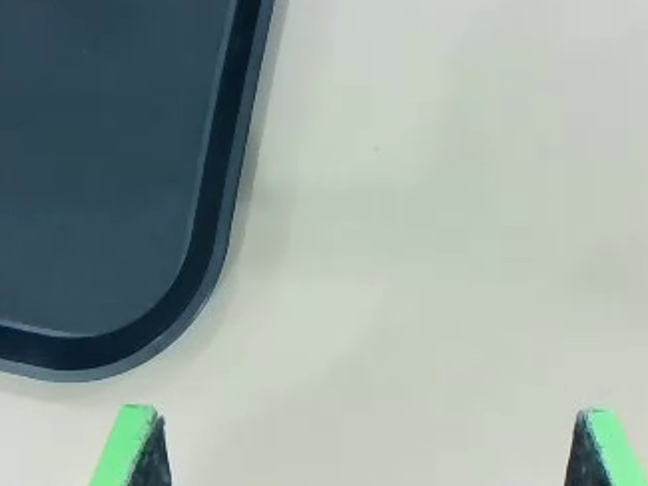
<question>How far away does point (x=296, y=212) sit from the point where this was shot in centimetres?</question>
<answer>26.9cm.</answer>
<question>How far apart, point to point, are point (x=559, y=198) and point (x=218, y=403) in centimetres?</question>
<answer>15.7cm.</answer>
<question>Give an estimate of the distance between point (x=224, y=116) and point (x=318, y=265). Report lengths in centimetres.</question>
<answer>6.6cm.</answer>
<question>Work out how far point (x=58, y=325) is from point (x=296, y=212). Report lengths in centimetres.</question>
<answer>10.0cm.</answer>
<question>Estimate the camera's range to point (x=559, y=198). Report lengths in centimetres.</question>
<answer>27.9cm.</answer>
